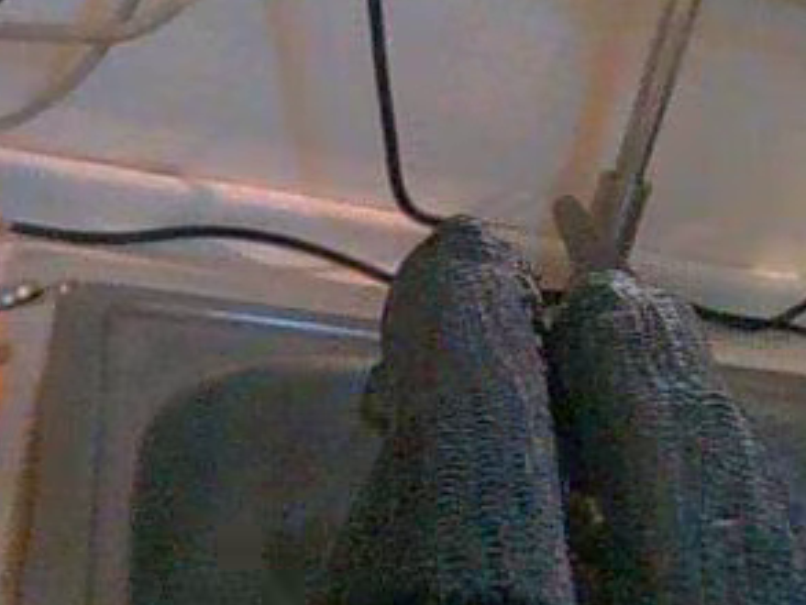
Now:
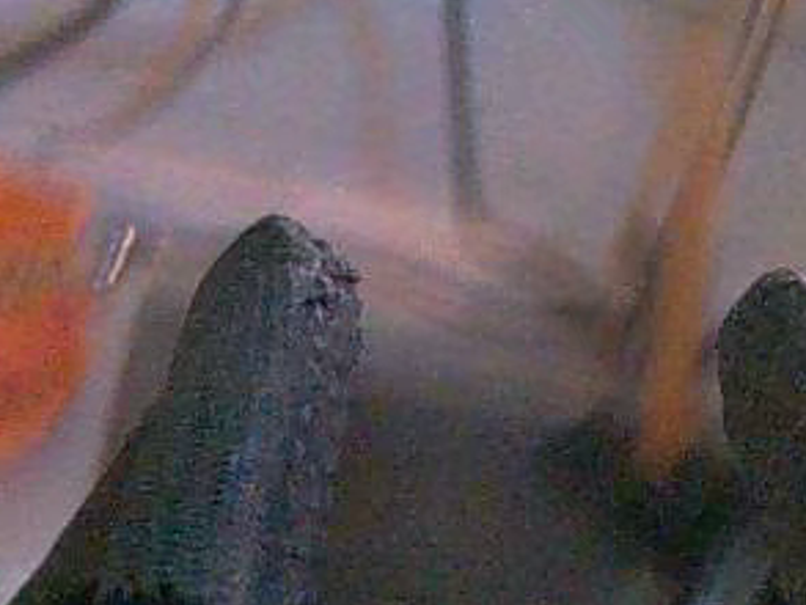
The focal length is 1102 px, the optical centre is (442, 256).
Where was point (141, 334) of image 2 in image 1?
[62, 346]
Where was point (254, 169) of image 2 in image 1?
[173, 156]
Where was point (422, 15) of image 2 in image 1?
out of view
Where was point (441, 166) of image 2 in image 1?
[369, 142]
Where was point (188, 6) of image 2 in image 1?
out of view
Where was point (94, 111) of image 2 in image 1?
out of view
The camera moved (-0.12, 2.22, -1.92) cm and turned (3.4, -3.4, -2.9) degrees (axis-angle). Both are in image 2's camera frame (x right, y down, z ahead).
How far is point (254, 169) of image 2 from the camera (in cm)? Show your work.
Match in image 1: (173, 156)
Lens distortion: small
Without the rotation = (173, 156) rotated by (-3.4, 3.4, 2.9) degrees = (246, 211)
Disparity in y = 211 - 169 = 42 px
Pixels from centre = 211 - 256 = -45 px
Depth = (focal length × move down - pixels from centre × move ahead) / disparity = (1102 × 2.22 - (-45) × (-1.92)) / 42 = (2446.44 - 86.4) / 42 = 2360.04 / 42 = 56.2 cm
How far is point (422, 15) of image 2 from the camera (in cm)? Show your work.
Match in image 1: out of view, so can't triangulate
Depth ≈ 55.1 cm
